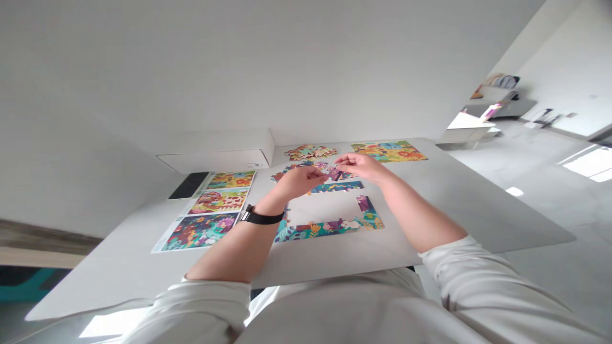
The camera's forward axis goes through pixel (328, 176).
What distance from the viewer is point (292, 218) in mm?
449

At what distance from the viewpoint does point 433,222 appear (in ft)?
1.034

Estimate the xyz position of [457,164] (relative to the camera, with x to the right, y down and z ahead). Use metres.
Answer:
(0.559, -0.070, 0.654)

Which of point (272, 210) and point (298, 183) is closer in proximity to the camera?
point (272, 210)

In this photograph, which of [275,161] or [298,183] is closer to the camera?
[298,183]

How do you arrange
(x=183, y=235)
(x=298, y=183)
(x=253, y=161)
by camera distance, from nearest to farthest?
(x=298, y=183) → (x=183, y=235) → (x=253, y=161)

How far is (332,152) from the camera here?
2.374 feet

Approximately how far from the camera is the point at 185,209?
0.491 m

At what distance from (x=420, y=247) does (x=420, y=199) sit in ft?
0.471

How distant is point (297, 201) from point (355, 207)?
191 mm

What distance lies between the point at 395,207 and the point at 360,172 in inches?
5.22

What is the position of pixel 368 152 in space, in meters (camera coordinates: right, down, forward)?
(0.197, -0.161, 0.743)

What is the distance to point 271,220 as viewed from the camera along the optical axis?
0.298 metres

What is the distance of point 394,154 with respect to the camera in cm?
72.9

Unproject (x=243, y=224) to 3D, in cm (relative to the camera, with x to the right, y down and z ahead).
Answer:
(-15.8, 11.8, 27.7)

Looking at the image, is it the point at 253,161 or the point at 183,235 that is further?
the point at 253,161

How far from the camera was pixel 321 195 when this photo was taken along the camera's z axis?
51.9 cm

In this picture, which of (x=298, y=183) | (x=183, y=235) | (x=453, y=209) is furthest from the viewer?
(x=453, y=209)

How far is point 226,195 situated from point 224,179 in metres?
0.106

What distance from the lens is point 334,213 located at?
45.9 centimetres

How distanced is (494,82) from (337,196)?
380.5 centimetres

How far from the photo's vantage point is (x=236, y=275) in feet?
0.868

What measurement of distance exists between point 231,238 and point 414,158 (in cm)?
75.6
